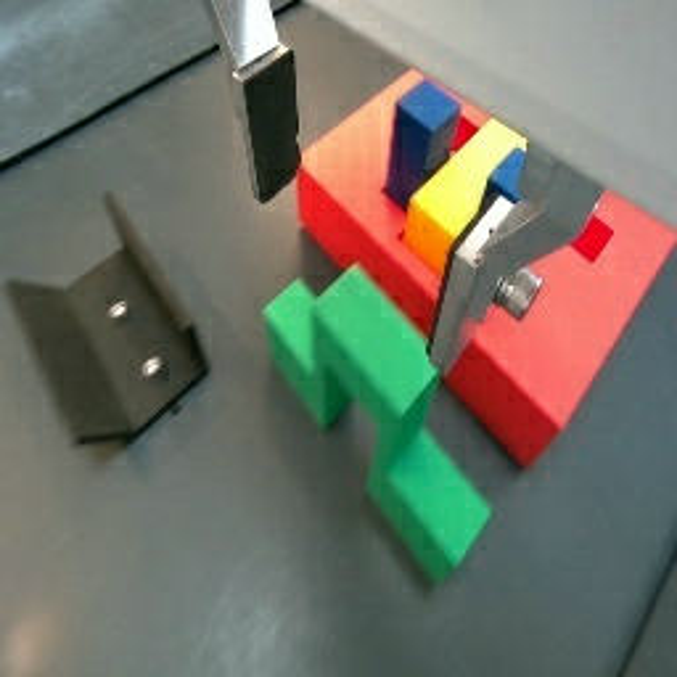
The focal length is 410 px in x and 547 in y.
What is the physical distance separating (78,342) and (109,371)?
28 millimetres

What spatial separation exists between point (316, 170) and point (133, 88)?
25.3cm

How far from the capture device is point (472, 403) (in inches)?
11.06

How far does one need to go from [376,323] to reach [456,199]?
0.103 meters

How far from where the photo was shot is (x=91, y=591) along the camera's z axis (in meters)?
0.241

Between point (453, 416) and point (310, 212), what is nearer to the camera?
point (453, 416)

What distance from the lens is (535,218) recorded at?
0.299 ft

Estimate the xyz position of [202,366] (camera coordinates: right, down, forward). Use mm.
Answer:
(-91, 15, 291)

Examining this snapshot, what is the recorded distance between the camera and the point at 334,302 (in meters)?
0.205

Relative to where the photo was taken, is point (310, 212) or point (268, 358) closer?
point (268, 358)

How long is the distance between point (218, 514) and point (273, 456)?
0.144ft

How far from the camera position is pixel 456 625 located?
0.236 m

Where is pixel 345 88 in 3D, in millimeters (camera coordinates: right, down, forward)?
(15, -203, 445)

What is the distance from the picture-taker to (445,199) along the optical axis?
0.856 feet

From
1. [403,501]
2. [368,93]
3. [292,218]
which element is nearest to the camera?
[403,501]

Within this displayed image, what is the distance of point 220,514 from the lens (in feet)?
0.853

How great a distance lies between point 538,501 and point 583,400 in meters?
0.072

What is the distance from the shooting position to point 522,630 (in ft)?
0.771

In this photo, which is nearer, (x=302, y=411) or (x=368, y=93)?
(x=302, y=411)

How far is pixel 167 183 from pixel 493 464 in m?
0.329

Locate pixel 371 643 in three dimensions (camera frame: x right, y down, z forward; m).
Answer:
(0.023, 0.130, 0.232)

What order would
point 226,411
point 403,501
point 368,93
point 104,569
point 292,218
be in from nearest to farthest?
point 403,501, point 104,569, point 226,411, point 292,218, point 368,93

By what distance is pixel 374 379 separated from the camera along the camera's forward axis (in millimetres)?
188
